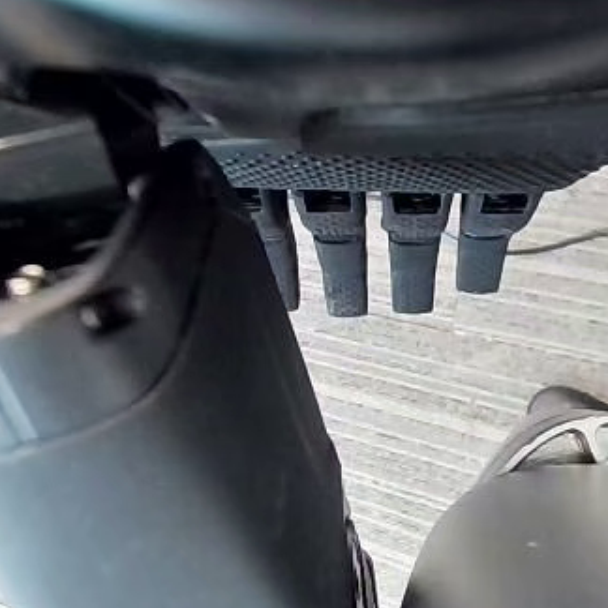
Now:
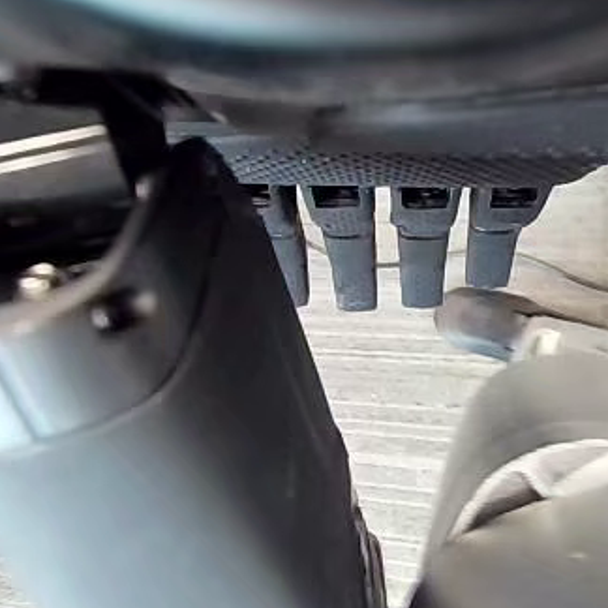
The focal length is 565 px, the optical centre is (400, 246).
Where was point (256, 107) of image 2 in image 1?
on the gripper
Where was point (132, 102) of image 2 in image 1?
on the gripper
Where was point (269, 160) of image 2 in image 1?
on the gripper
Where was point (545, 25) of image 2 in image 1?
on the gripper
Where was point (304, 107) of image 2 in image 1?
on the gripper
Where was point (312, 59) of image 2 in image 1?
on the gripper
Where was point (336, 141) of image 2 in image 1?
on the gripper
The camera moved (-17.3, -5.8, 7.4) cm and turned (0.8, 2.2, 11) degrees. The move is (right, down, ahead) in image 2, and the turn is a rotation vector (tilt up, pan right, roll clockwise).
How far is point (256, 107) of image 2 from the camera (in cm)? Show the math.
In image 1: it moves with the camera, so can't triangulate
Estimated depth ~ 6.4 cm
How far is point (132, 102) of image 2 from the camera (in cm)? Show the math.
In image 1: it moves with the camera, so can't triangulate
Estimated depth ~ 5.6 cm
